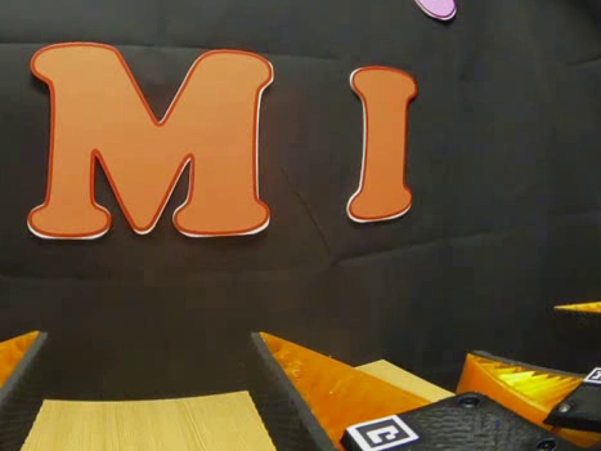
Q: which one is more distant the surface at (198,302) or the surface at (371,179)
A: The surface at (371,179)
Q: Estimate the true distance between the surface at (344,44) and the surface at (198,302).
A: 37.2 centimeters
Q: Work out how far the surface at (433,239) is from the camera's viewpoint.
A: 59.2 centimeters
